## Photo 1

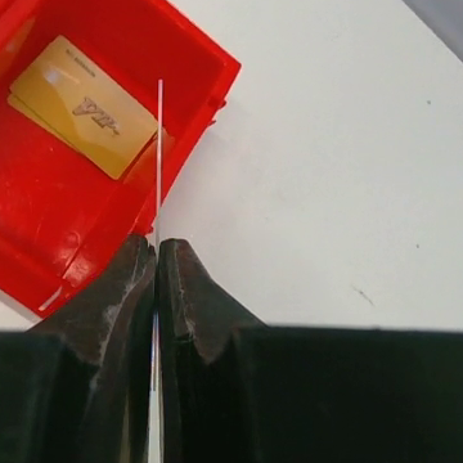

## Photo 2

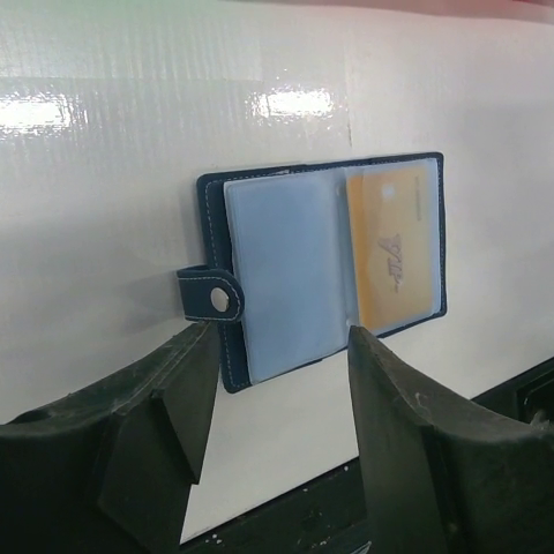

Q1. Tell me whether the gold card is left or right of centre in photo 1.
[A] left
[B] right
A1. [A] left

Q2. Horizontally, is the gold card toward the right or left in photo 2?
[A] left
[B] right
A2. [B] right

